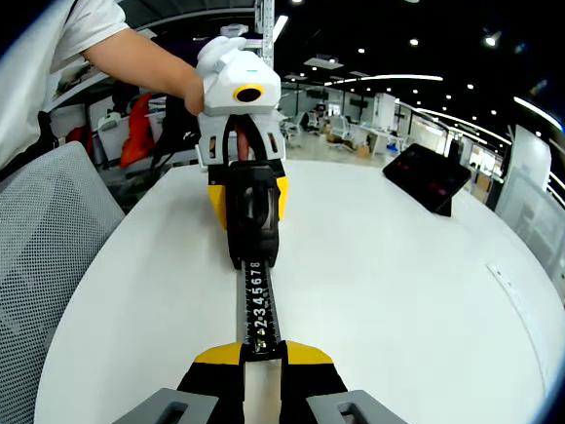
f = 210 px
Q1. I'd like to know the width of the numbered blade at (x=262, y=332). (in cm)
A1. 2.0 centimetres

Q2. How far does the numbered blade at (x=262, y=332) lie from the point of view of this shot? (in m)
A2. 0.119 metres

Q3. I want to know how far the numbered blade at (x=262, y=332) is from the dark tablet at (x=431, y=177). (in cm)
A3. 48.4 centimetres

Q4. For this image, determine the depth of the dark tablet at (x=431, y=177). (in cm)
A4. 34.0 centimetres

